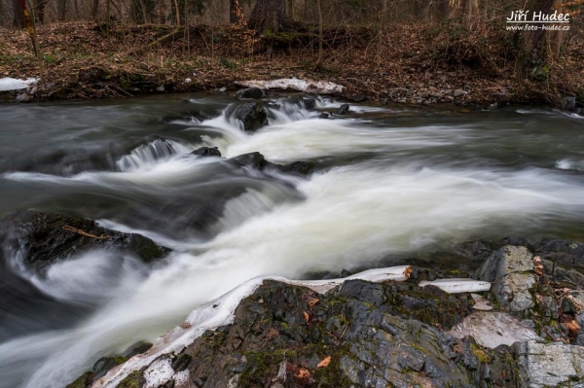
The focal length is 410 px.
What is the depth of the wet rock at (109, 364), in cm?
256.2
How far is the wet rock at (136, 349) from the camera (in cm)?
290.0
